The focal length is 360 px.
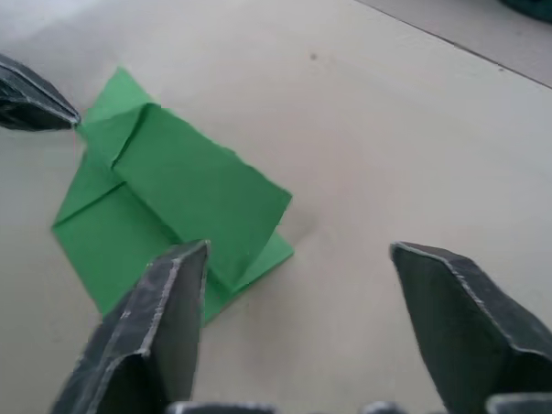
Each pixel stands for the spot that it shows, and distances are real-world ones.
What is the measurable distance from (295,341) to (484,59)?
0.661 feet

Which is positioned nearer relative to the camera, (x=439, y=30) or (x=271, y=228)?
(x=271, y=228)

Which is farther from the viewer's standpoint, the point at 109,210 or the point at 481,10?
the point at 481,10

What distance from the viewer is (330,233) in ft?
0.52

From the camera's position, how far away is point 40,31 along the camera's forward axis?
24.4 cm

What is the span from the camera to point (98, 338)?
0.199 ft

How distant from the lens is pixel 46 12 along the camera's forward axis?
25.5cm

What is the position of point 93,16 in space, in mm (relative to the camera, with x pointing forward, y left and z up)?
(250, 127, 133)

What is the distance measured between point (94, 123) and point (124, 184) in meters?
0.04

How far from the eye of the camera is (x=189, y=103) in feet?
0.67

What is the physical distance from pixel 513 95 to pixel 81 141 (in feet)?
0.79

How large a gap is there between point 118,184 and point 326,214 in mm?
102

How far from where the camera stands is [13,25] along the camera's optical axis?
0.25m

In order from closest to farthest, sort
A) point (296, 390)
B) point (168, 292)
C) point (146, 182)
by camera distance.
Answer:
point (168, 292), point (296, 390), point (146, 182)

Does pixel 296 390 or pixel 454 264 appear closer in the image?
pixel 454 264

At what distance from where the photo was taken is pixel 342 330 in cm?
13.5

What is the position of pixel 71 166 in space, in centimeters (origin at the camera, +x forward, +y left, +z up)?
(18.5, 10.6, 2.1)

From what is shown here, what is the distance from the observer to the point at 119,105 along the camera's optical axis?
20.1 centimetres

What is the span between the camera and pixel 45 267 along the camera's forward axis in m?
0.16

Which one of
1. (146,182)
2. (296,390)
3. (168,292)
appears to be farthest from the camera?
(146,182)

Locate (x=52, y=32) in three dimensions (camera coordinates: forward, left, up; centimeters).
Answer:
(24.3, 15.2, 11.8)

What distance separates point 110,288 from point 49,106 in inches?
3.40

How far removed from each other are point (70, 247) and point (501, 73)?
25.0 centimetres
